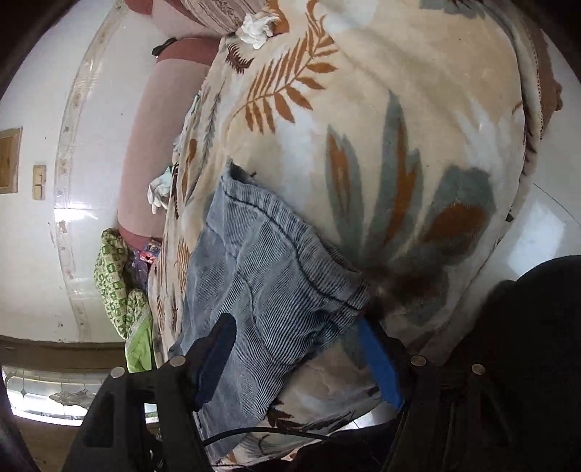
> Report the depth value at the spot at x=191, y=165.
14.5 in
> Report the depth value at the spot at x=275, y=154.
6.5 in
> Report the depth value at the spot at x=117, y=154.
26.1 in
> Report the depth value at the spot at x=400, y=326.
4.3 in
> Report the depth value at the spot at x=307, y=417.
6.3 in
> Report the depth value at the spot at x=368, y=269.
4.5 in
> How far do you reckon the spot at x=275, y=154 is from the spot at x=400, y=326?
6.0 in
